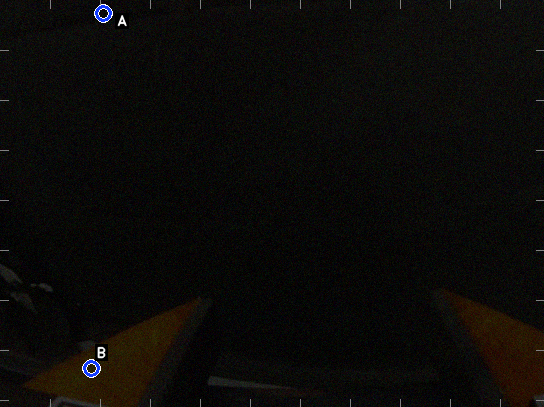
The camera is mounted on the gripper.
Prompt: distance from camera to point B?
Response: 10.9 centimeters

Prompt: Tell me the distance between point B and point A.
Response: 56.2 centimeters

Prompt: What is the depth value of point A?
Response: 50.9 centimeters

